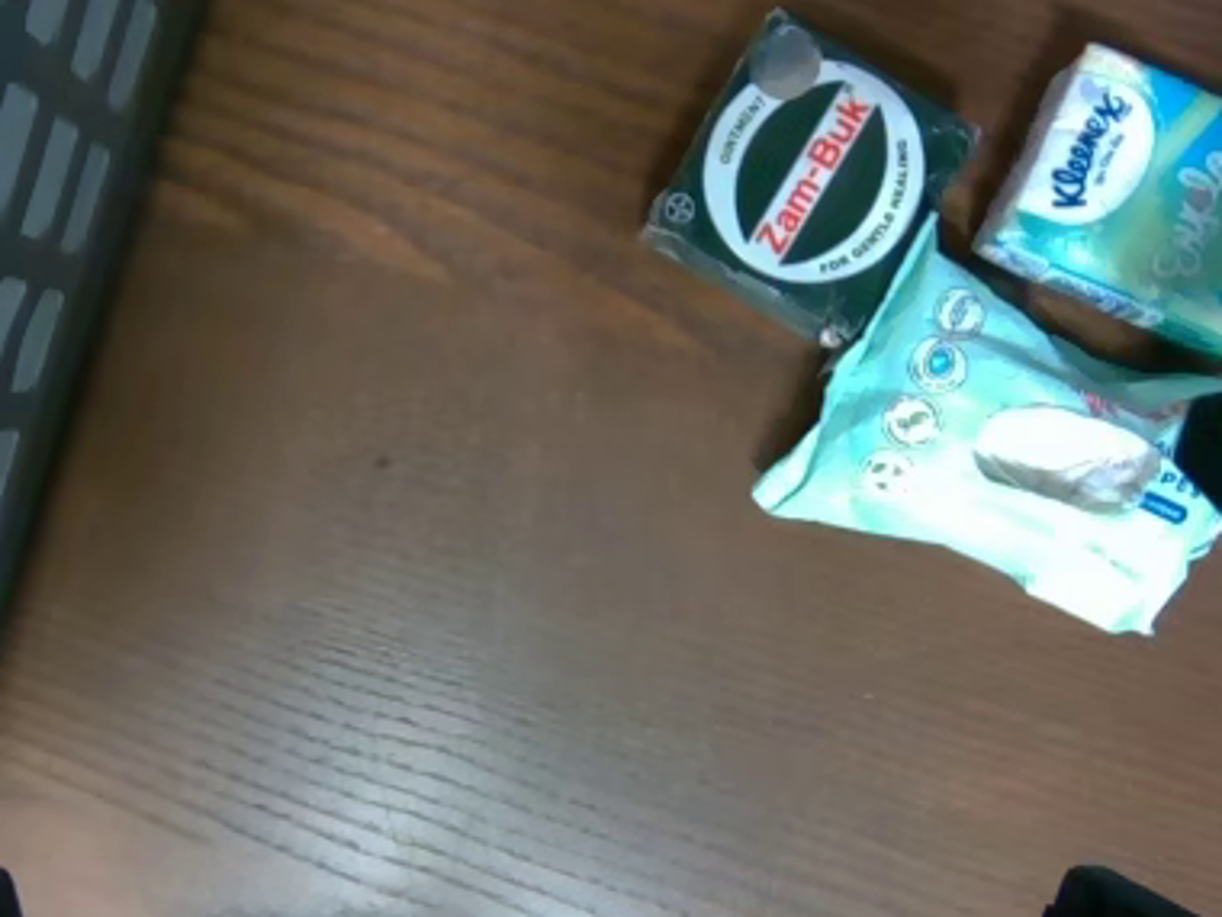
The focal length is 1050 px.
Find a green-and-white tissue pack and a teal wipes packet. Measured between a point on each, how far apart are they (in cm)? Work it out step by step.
Green-and-white tissue pack: pixel (1168, 204), depth ≈ 25.7 cm
Teal wipes packet: pixel (988, 445), depth ≈ 27.2 cm
Gap in the image plane ≈ 7.0 cm
Depth gap = 27.2 - 25.7 = 1.5 cm
Straight-line distance = √(gap in the image plane² + depth gap²) = √(7.0² + 1.5²) = 7.2 cm
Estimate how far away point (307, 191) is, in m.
0.297
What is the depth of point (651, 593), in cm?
30.2
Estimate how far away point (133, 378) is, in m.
0.305
